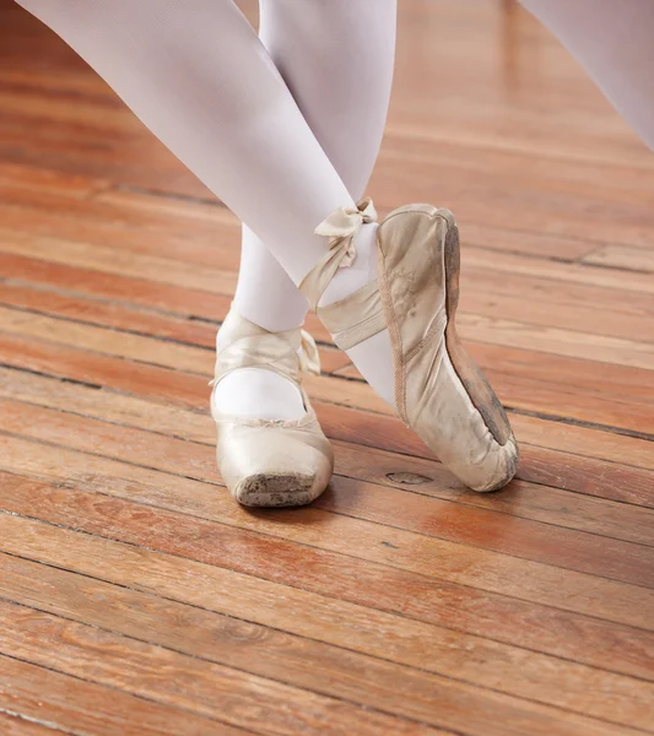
> Would a 0.04 m slot accommodate the ballet pointe shoe seen at (420, 336) widthwise? Return a boolean.
False
> how big is the ballet shoe sole seen at (465, 362) lengthwise
Reply in plain English.
Somewhere around 0.22 m.
> Give the true size of the ballet pointe shoe seen at (420, 336) along its longest axis. Reply in plain English.
0.24 m.
> camera to the ballet shoe sole seen at (465, 362) distance pls
Reply in plain English.
About 1.55 m.
> Between the ballet shoe ribbon seen at (338, 247) and the ballet pointe shoe seen at (420, 336), how far is it? Reply in plain English.
They're about 0.09 m apart.
> Say the depth of the ballet shoe ribbon seen at (338, 247). Reply in plain English.
About 1.48 m.
